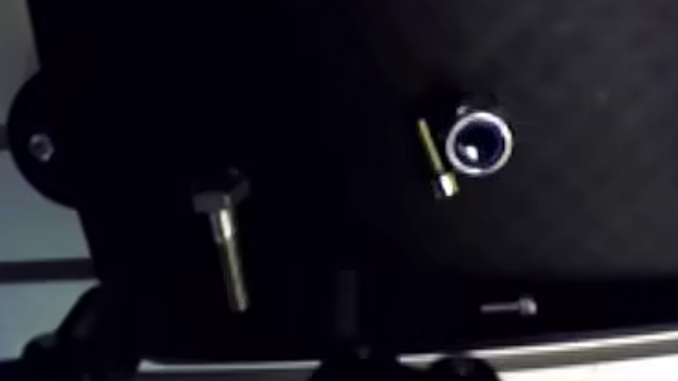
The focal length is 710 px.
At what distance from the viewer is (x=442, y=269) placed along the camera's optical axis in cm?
21.5

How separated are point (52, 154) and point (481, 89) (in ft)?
0.402

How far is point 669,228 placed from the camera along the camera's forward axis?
20.5cm

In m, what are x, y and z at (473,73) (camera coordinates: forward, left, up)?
(0.186, -0.036, 0.032)

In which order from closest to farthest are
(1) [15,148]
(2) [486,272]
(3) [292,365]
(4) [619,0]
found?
(4) [619,0] → (1) [15,148] → (2) [486,272] → (3) [292,365]

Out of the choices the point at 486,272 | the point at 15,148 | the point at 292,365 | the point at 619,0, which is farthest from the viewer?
the point at 292,365

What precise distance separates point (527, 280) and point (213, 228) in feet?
0.320

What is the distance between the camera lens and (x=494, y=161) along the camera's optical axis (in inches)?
7.30

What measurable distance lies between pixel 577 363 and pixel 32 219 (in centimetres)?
19.5

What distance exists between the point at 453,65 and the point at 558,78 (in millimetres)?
29

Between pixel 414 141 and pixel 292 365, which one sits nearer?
pixel 414 141

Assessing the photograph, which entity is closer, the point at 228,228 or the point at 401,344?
the point at 228,228

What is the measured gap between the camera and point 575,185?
0.657 ft

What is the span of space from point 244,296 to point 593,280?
0.364ft

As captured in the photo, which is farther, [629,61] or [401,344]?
[401,344]

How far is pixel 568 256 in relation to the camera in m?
0.211

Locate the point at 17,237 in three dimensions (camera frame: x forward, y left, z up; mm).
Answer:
(221, 108, -15)

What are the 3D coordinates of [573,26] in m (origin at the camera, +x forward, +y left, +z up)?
(0.178, -0.062, 0.044)

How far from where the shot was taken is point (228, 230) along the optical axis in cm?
19.9

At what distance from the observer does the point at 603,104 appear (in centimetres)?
18.8

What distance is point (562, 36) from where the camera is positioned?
17.9 centimetres

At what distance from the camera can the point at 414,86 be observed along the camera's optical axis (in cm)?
18.8
